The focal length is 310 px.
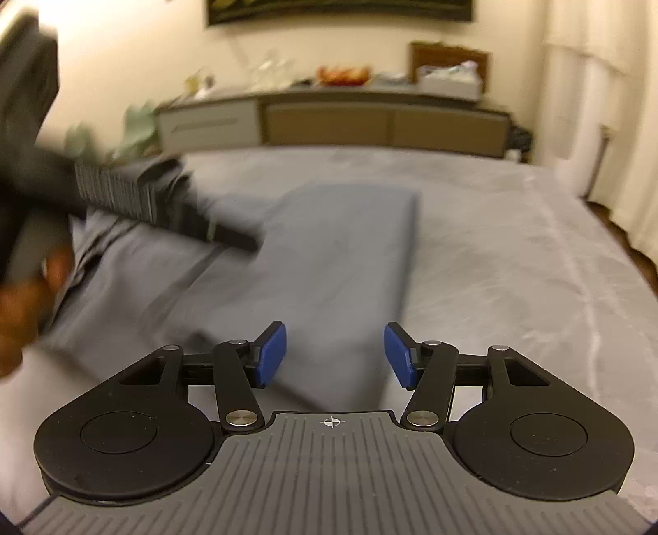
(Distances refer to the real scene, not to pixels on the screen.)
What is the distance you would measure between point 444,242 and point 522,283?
0.302 ft

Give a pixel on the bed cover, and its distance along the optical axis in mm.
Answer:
[514,255], 285 mm

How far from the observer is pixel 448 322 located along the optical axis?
0.740 feet

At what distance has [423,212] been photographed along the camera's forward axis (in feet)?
1.135

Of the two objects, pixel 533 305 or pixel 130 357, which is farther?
pixel 533 305

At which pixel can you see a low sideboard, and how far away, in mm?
[370,119], 1243 mm

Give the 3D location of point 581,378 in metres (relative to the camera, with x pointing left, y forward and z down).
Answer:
(-0.192, 0.170, 0.090)

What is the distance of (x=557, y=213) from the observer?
0.351 metres

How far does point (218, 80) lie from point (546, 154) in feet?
6.122

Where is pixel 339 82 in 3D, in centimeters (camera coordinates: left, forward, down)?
(-2.3, 126.4, -84.9)

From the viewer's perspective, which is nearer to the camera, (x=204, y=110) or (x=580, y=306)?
(x=580, y=306)

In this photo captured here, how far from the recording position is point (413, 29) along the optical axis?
4.028 feet

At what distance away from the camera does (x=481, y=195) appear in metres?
0.382

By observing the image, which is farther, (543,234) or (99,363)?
(543,234)

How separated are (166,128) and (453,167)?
1529 millimetres

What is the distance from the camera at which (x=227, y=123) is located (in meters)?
1.327

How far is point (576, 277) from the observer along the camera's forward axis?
0.254m

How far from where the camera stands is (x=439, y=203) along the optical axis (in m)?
0.363

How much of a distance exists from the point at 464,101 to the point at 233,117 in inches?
42.40
